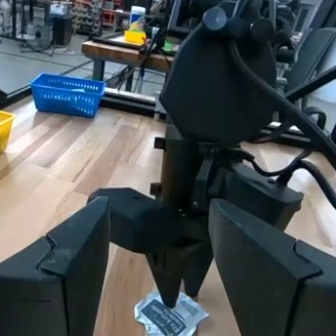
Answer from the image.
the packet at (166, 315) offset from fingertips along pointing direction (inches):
5
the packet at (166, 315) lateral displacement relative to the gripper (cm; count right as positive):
2
